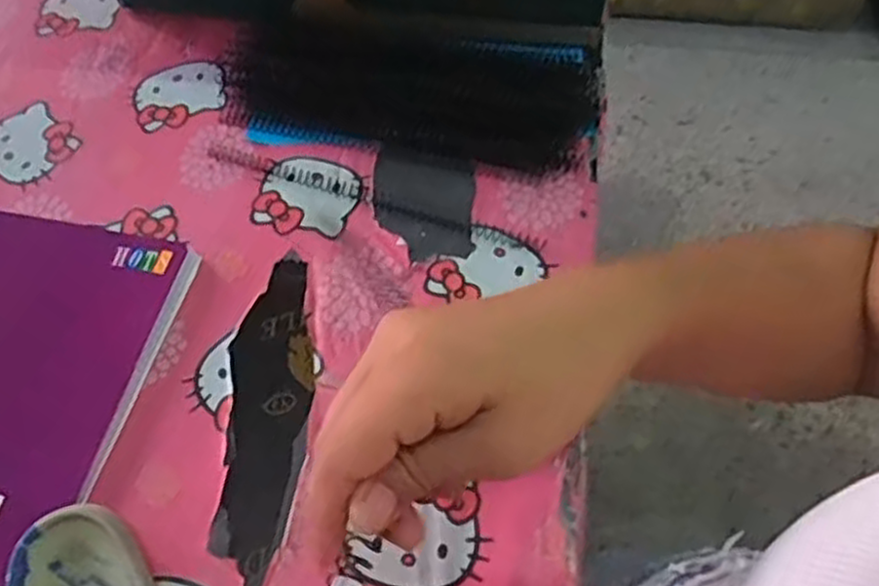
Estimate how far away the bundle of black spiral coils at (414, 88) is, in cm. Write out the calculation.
Opposite edges: (231, 75), (601, 115)
Real size ≈ 29.9 cm
Size in pixels = √((601 − 231)² + (115 − 75)²) = 372 px
Focal length ≈ 760 px
Distance = focal length × real size / size in pixels = 760 × 29.9 / 372 = 61.1 cm
